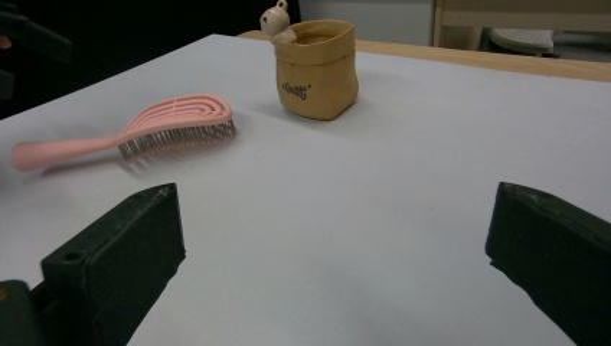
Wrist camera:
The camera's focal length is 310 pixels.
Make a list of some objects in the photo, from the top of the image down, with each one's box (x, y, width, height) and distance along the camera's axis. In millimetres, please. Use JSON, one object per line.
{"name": "tan bag-shaped pot", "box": [275, 20, 84, 100], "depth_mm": 283}
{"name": "pink hairbrush", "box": [12, 94, 224, 78], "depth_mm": 291}

